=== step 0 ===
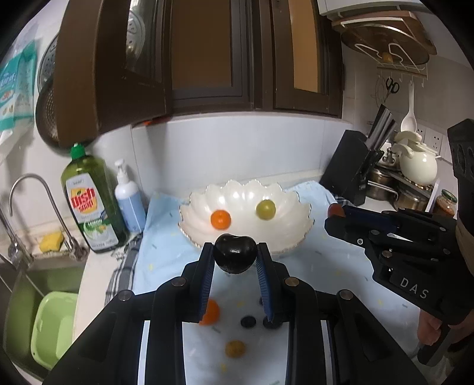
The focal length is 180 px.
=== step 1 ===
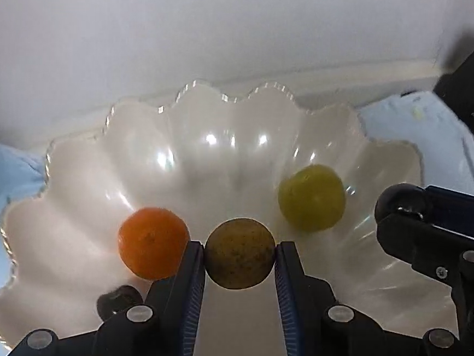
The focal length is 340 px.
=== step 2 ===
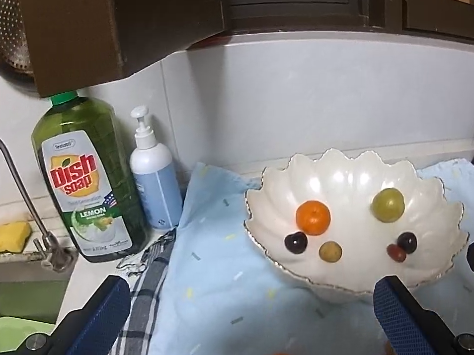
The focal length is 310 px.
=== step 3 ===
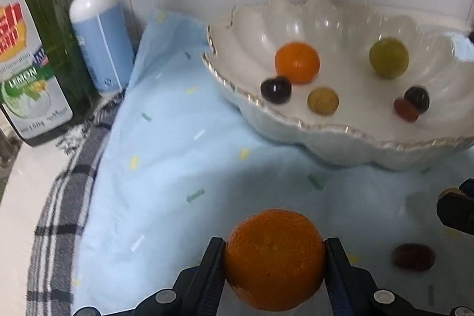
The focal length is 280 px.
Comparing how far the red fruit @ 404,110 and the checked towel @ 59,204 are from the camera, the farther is the red fruit.
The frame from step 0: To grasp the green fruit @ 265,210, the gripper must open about 4.9cm.
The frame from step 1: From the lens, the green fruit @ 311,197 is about 22.1cm away.
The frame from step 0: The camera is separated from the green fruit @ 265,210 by 42.7cm.
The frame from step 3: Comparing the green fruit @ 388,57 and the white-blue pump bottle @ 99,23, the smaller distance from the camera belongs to the white-blue pump bottle.
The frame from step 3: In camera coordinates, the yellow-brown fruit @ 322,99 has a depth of 23.6cm.
